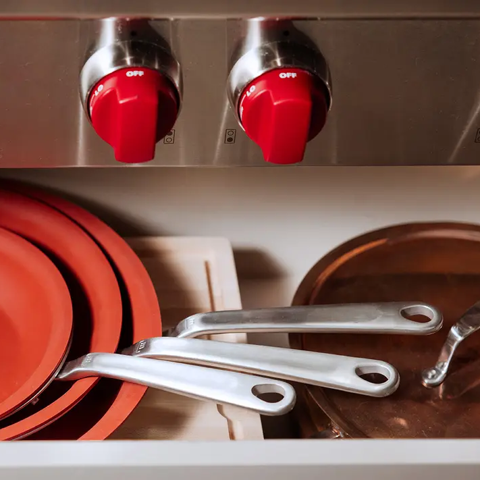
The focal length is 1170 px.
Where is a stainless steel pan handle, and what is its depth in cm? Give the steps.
Position in the image: (278, 362)
Opposite edges: (125, 350), (397, 381)
Size in the image = √((397 − 125)² + (381 − 350)²) = 274 px
True size ≈ 18.5 cm
Depth = focal length × true size / size in the image = 1170 × 18.5 / 274 = 79.0 cm
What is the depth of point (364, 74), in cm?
73.8
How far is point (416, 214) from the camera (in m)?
0.965
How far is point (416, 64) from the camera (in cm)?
73.4
